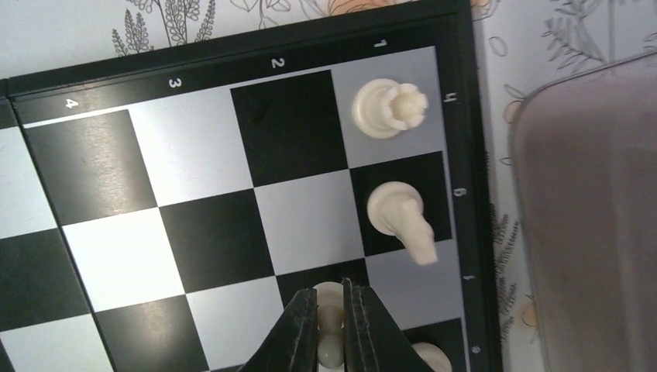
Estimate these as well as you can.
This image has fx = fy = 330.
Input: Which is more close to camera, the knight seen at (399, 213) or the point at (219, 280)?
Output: the knight seen at (399, 213)
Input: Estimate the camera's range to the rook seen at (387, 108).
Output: roughly 7.9 centimeters
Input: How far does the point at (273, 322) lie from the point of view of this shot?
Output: roughly 11.9 centimeters
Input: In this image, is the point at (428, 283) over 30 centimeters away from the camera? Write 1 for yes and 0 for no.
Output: 0
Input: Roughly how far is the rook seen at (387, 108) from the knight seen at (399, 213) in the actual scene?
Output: roughly 2.9 centimeters
